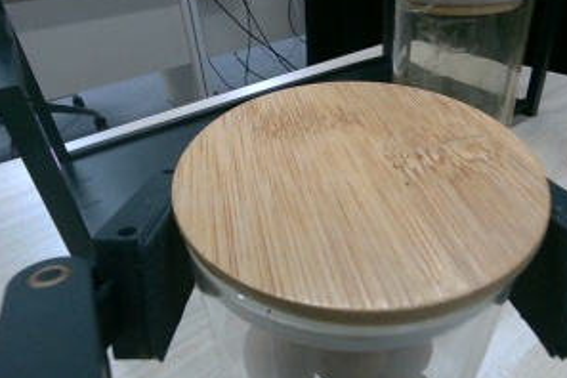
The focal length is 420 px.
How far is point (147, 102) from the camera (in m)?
2.171
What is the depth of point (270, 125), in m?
0.076
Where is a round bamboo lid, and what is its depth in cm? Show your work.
Pixel: (361, 199)
Edges: (174, 203), (548, 203)
Apparent span = 548 - 174 = 374 px
True span ≈ 5.3 cm
Depth = focal length × true span / apparent span = 420 × 5.3 / 374 = 6.0 cm
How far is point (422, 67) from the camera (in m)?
0.205
